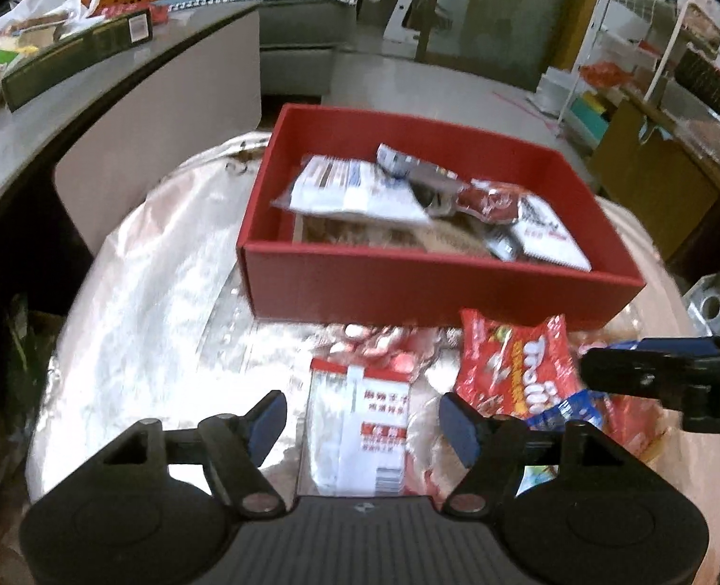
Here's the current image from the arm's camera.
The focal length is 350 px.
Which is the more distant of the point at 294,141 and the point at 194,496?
point at 294,141

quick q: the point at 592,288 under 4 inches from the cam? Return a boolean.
False

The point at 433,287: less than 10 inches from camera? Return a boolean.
True

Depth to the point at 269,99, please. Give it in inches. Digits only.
37.7

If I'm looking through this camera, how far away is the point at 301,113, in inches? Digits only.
11.2

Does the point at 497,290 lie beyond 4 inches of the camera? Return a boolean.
True

